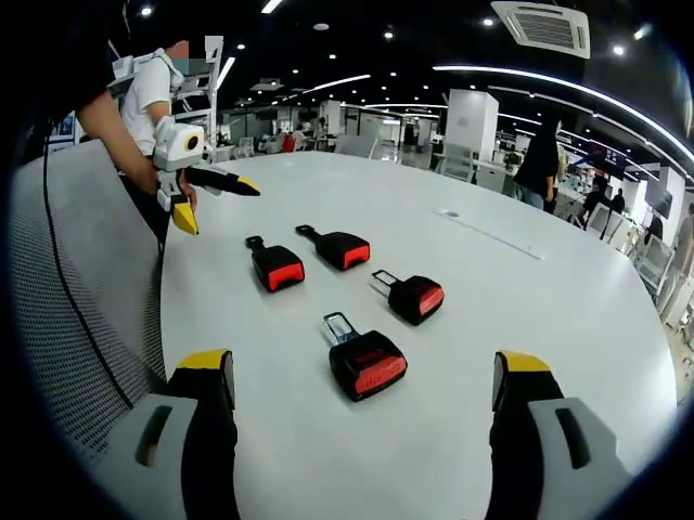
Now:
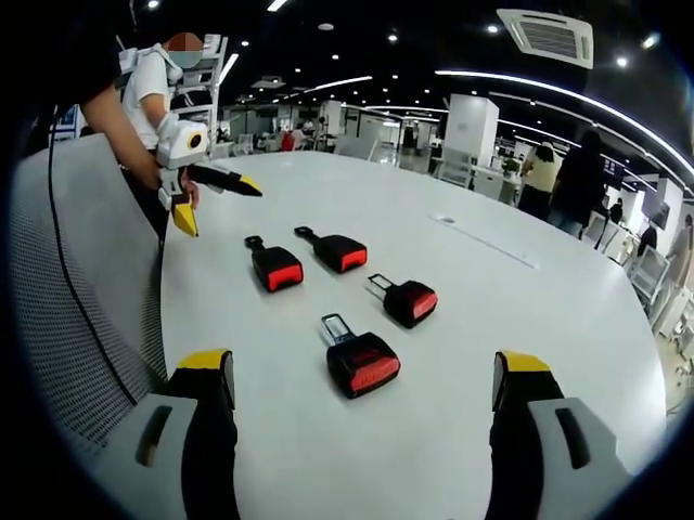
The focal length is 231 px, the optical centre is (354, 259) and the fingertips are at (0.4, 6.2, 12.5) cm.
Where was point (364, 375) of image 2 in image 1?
[369, 376]
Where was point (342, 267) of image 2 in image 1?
[344, 264]
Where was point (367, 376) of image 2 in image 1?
[371, 377]
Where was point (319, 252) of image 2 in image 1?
[321, 250]
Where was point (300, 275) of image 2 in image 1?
[302, 274]
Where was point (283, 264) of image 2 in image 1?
[284, 263]
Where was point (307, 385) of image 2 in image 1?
[309, 386]
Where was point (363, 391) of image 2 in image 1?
[368, 393]
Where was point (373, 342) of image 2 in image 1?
[378, 341]
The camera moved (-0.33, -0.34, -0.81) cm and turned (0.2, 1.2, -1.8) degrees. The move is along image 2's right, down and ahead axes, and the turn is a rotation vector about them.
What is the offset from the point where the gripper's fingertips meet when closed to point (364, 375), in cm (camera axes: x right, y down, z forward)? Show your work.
Match in image 1: (369, 376)
Lens distortion: small
With the camera's turn undone = (369, 376) rotated by (-0.2, -1.2, 1.8) degrees = (360, 377)
Parallax in x = 360 - 364 = -4 px, too small to triangulate
Depth by eye ≈ 16.4 cm
Right of the camera ≈ 0.8 cm
Down from the camera ≈ 9.1 cm
From the fingertips = (right, down, depth) - fingertips = (0.8, 9.1, 16.4) - (0.4, 6.2, 12.5) = (0.4, 2.9, 3.9) cm
Is that point where the fingertips would close? no
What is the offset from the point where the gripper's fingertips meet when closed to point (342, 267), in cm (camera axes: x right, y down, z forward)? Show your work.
Match in image 1: (344, 264)
Lens distortion: small
With the camera's turn undone = (344, 264) rotated by (-0.2, -1.2, 1.8) degrees = (339, 264)
Parallax in x = 339 - 342 = -3 px, too small to triangulate
Depth by eye ≈ 31.8 cm
Right of the camera = (x - centre x) · depth / focal length = (342 - 354) · 31.8 / 231 = -1.7 cm
Down from the camera = (y - centre y) · depth / focal length = (267 - 259) · 31.8 / 231 = 1.1 cm
From the fingertips = (right, down, depth) - fingertips = (-1.7, 1.1, 31.8) - (0.4, 6.2, 12.5) = (-2.1, -5.1, 19.3) cm
Is that point where the fingertips would close? no
